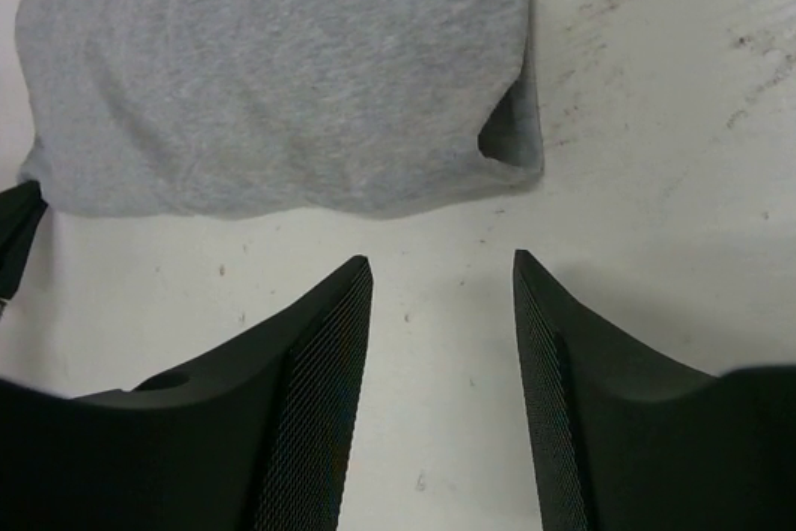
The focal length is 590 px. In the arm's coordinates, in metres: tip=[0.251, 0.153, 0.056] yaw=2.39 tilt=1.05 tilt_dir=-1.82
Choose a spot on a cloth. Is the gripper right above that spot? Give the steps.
Cloth: at (273, 15)
Going straight down, the gripper lands at: (524, 251)
Gap right in the image ≈ -0.121 m
Gap up in the image ≈ 0.093 m
Image right, in the arm's axes = (cos(yaw), sin(yaw)) = (cos(2.39), sin(2.39)) = (-0.731, 0.683)
Image up, in the arm's axes = (-sin(yaw), cos(yaw)) = (-0.683, -0.731)
Move = gap right · image right + gap up · image up = -0.121 · (-0.731, 0.683) + 0.093 · (-0.683, -0.731) = (0.025, -0.151) m
Goal = tip + move = (0.251, 0.153) + (0.025, -0.151) = (0.276, 0.002) m
Distance to move = √(0.025² + (-0.151)²) = 0.153 m
Lined up (within 0.02 m)? 0.153 ≥ 0.02, so no
